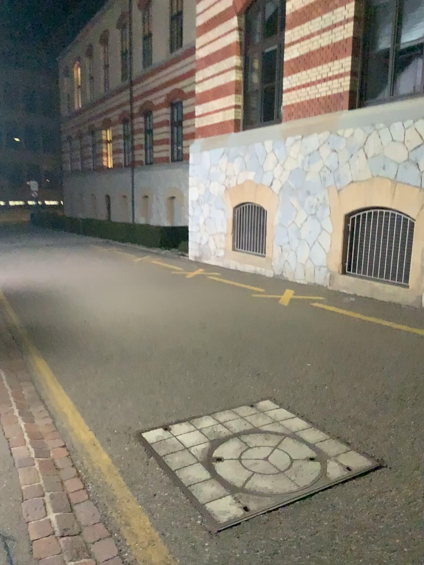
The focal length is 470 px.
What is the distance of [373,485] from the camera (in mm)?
2488

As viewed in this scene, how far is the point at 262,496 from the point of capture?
2385 mm

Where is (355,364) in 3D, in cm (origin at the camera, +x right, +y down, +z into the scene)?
(132, 80, 428)

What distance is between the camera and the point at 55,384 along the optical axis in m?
3.94

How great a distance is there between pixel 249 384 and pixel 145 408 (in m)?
0.91

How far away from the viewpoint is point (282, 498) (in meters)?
2.37

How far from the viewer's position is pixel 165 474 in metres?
2.59

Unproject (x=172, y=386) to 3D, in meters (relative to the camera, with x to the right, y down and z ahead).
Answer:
(-0.32, 0.91, 3.87)

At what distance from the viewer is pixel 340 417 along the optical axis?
3.26 metres

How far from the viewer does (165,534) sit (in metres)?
2.15

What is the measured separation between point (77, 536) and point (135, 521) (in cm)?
27

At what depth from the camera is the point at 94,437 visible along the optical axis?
9.96ft

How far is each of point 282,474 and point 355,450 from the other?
54 cm

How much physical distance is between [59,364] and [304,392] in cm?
227

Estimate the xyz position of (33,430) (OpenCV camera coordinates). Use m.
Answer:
(-1.17, 1.02, 3.09)

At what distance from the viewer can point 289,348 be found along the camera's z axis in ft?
15.6

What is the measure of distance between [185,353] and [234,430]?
168cm
